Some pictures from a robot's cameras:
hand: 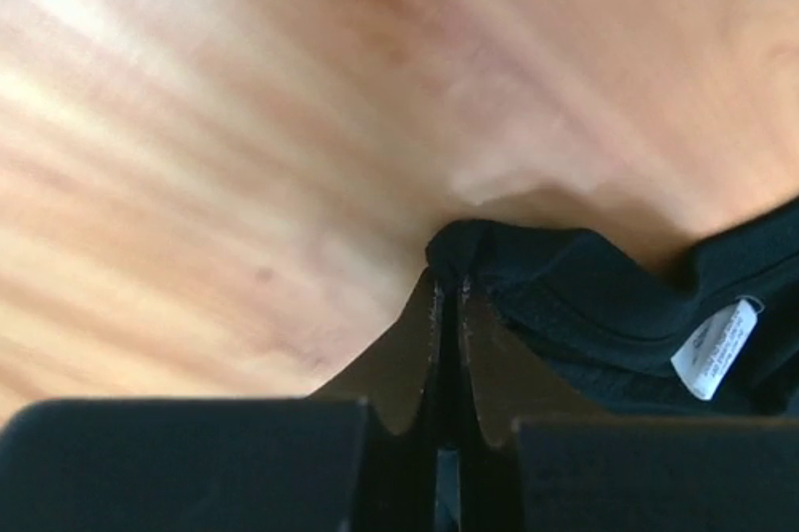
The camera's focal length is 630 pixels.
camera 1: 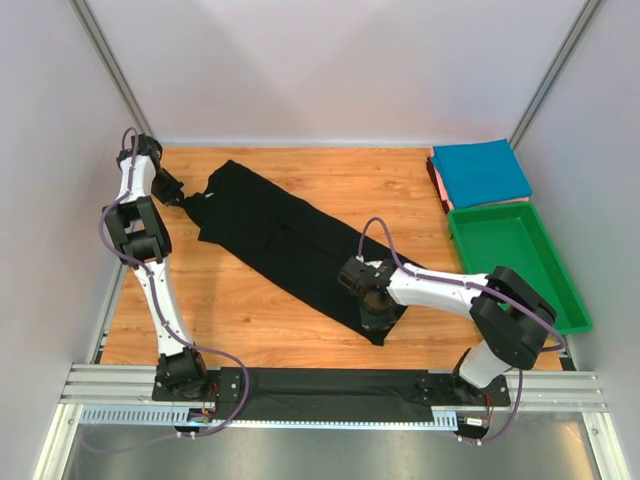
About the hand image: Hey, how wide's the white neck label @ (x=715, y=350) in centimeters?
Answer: 1.4 centimetres
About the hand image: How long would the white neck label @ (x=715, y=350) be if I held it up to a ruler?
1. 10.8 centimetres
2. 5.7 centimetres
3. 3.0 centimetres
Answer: 3
